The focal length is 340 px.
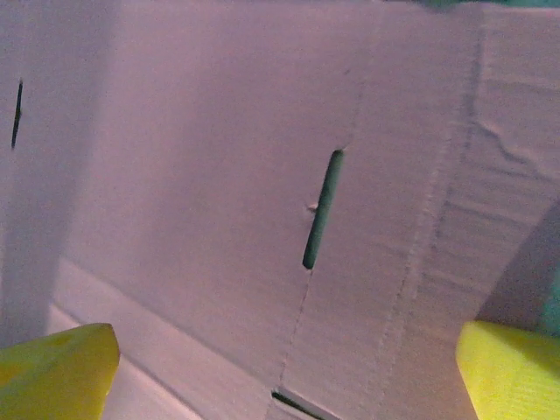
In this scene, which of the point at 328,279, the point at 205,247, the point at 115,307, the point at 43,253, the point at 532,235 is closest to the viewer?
the point at 532,235

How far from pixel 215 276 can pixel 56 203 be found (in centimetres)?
11.5

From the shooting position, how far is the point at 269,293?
0.124m

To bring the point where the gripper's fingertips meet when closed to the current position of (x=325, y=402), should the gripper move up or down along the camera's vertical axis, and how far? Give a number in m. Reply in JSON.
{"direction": "down", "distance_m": 0.029}

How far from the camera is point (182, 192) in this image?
5.64 inches

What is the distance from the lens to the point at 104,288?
0.553 feet

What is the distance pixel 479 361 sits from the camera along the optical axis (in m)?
0.084

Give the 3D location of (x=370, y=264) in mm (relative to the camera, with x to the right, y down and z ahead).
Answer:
(28, 16, 107)

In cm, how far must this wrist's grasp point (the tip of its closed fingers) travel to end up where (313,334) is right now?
2.6

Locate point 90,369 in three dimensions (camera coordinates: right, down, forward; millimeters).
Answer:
(-46, 38, 82)

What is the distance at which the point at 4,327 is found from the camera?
21.7cm

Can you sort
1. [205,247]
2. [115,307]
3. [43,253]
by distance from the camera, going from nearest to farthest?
[205,247], [115,307], [43,253]

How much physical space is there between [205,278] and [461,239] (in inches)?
3.69

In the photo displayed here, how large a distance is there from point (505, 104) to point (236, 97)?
87 millimetres

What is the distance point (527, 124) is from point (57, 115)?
0.698 feet

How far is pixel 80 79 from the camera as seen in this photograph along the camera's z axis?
0.175 meters

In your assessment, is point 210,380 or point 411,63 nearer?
point 411,63

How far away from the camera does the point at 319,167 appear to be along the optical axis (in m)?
0.114

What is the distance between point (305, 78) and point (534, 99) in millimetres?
66

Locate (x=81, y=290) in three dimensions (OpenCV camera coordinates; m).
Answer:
(-0.104, 0.040, 0.178)

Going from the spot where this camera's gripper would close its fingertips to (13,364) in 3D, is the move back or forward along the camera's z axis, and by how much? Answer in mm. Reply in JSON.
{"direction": "back", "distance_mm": 23}

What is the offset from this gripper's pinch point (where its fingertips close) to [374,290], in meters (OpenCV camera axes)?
(0.028, -0.011, 0.014)

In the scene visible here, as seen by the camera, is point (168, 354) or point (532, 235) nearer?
point (532, 235)

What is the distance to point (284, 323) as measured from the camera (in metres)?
0.122

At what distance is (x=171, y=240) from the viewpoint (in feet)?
0.480

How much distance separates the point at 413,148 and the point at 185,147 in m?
0.089

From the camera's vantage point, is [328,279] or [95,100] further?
[95,100]
